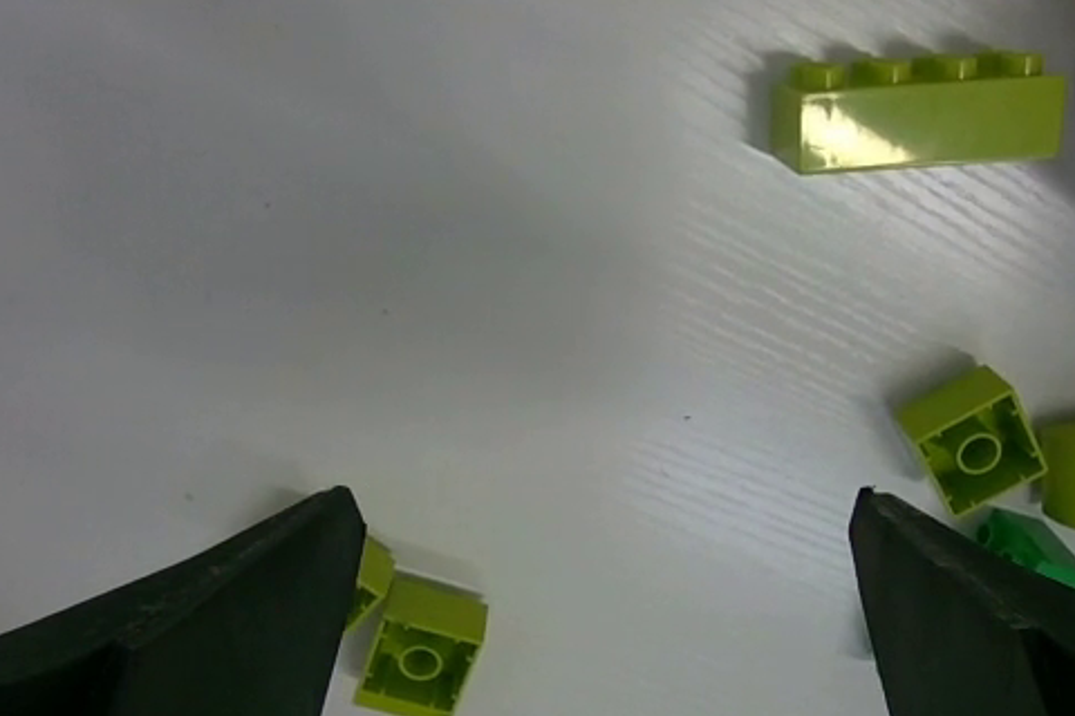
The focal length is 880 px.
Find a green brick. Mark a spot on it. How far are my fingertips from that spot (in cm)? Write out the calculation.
Where the fingertips would meet: pixel (602, 508), depth ≈ 14.9 cm
Green brick: pixel (939, 108), depth ≈ 20.2 cm
Ahead = object depth - fingertip depth = 20.2 - 14.9 = 5.3 cm
Right of the fingertips ≈ 7.6 cm
Down from the fingertips ≈ -8.6 cm
Distance = √(ahead² + right² + down²) = √(5.3² + 7.6² + (-8.6)²) = 12.6 cm
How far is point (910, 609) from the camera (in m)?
0.121
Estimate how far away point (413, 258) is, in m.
0.238
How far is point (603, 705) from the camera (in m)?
0.305
